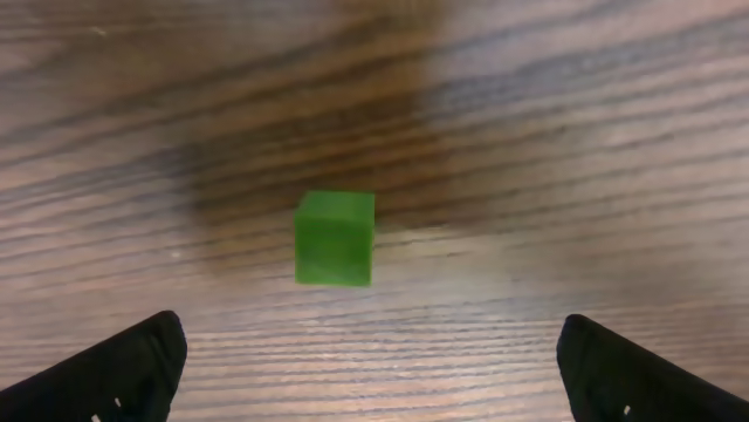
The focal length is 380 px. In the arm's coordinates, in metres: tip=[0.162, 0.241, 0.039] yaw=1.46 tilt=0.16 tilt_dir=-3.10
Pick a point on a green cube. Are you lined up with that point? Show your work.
Green cube: pixel (336, 238)
Going straight down, the gripper lands at: (377, 275)
Gap right in the picture ≈ -0.013 m
Gap up in the picture ≈ 0.013 m
Picture right, in the arm's axes = (cos(yaw), sin(yaw)) = (cos(1.46), sin(1.46)) = (0.111, 0.994)
Picture up, in the arm's axes = (-sin(yaw), cos(yaw)) = (-0.994, 0.111)
Move = gap right × picture right + gap up × picture up = -0.013 × (0.111, 0.994) + 0.013 × (-0.994, 0.111) = (-0.014, -0.011) m
New position = tip + move = (0.162, 0.241) + (-0.014, -0.011) = (0.148, 0.230) m
Distance to move = √((-0.014)² + (-0.011)²) = 0.018 m
Lined up (within 0.02 m)? 0.018 < 0.02, so yes
